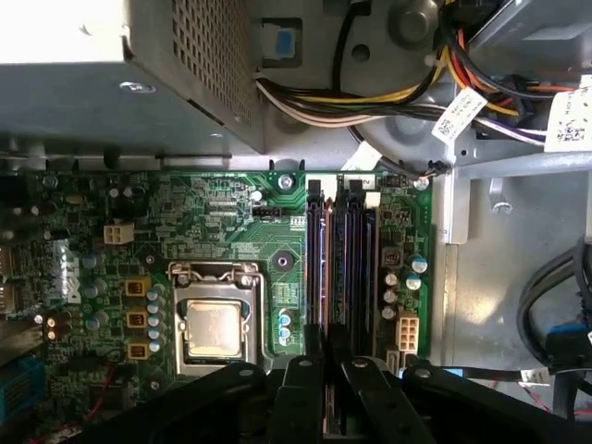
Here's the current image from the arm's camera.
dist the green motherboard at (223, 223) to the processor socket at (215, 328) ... 59 millimeters.
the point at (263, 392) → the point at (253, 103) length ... 126 millimeters.
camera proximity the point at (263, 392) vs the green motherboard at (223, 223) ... The point at (263, 392).
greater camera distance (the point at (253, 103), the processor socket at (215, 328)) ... The processor socket at (215, 328).
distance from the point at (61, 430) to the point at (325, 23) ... 283 millimeters.
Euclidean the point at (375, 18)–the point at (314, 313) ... 162 millimeters.
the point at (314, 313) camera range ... 193 millimeters.
